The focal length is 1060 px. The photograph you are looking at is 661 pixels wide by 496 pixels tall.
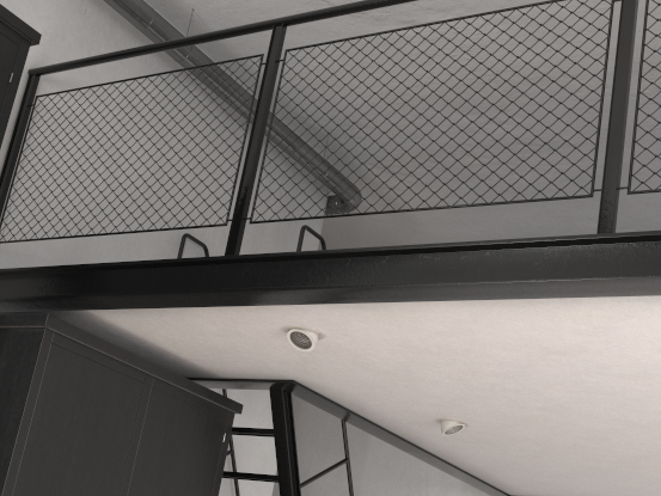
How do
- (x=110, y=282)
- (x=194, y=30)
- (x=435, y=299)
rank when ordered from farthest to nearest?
(x=194, y=30), (x=110, y=282), (x=435, y=299)

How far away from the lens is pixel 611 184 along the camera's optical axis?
10.9ft

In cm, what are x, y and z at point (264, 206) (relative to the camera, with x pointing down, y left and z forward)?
(-26, 42, 677)

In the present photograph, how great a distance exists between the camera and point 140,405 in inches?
191

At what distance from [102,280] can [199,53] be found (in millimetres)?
1902

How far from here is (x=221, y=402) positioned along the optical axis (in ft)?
17.4

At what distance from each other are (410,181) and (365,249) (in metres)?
3.88

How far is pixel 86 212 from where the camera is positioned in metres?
5.46

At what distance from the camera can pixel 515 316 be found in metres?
3.67

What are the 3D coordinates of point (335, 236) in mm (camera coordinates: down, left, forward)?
(-95, -39, 8741)

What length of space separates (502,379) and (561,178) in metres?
2.90

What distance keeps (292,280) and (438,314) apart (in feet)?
1.78

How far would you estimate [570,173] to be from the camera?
6985mm

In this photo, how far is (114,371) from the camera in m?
4.71

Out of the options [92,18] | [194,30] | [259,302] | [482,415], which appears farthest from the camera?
[194,30]

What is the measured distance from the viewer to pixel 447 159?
7.10m

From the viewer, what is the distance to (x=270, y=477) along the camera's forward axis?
5398mm

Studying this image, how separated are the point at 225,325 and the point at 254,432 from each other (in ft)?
3.86

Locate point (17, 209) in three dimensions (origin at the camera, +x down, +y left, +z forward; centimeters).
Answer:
(-18, 150, 509)

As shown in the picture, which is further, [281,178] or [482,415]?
[281,178]

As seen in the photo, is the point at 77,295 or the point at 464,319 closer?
the point at 464,319

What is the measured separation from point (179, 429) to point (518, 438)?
1.77 metres

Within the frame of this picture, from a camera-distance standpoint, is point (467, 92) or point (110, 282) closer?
point (110, 282)
